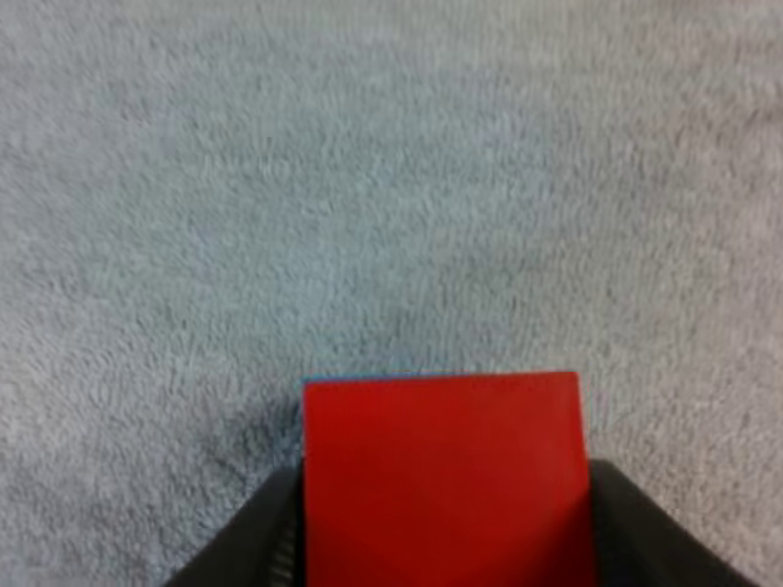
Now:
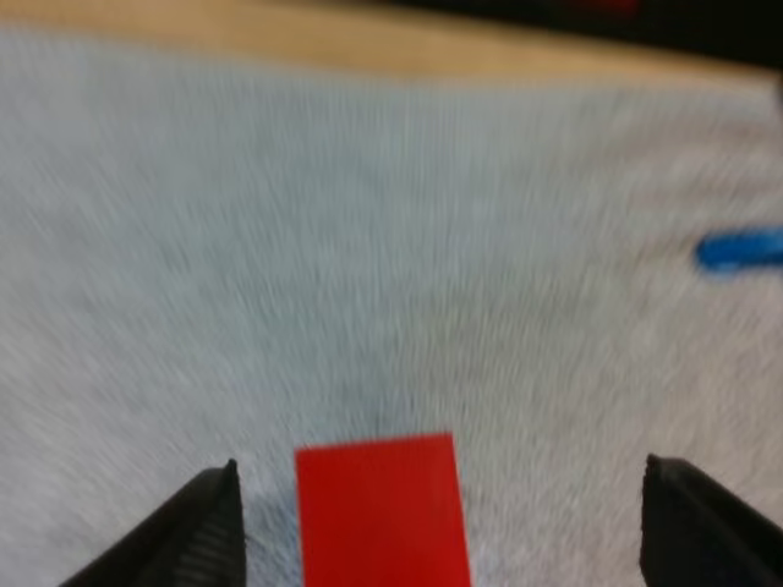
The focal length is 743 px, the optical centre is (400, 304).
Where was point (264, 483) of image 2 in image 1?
[246, 395]
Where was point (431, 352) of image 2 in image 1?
[471, 236]
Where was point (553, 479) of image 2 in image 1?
[624, 407]
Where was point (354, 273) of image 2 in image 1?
[372, 125]
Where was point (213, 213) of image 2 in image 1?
[182, 32]
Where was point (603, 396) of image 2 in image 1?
[693, 302]
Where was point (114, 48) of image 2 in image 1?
out of view
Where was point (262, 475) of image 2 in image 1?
[243, 386]
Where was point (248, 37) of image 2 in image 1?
out of view
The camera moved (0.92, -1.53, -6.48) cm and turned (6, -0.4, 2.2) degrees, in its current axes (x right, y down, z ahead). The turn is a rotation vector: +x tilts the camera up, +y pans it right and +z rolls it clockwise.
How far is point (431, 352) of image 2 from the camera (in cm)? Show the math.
Same point in image 1: (471, 236)
Lens distortion: small
Without the rotation = (471, 236) rotated by (-6, 0.4, -2.2) degrees = (475, 311)
Disparity in x = 475 - 431 = 44 px
Pixels from centre = 475 - 400 = 75 px
Depth = (focal length * move right - pixels from centre * move ahead) / disparity = (743 * 0.92 - 75 * (-6.48)) / 44 = (683.56 - (-486)) / 44 = 1169.56 / 44 = 26.6 cm
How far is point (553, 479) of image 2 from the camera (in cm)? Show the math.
Same point in image 1: (624, 407)
Lens distortion: small
Without the rotation = (624, 407) rotated by (-6, 0.4, -2.2) degrees = (640, 479)
Disparity in x = 640 - 553 = 87 px
Pixels from centre = 640 - 400 = 240 px
Depth = (focal length * move right - pixels from centre * move ahead) / disparity = (743 * 0.92 - 240 * (-6.48)) / 87 = (683.56 - (-1555.2)) / 87 = 2238.76 / 87 = 25.7 cm
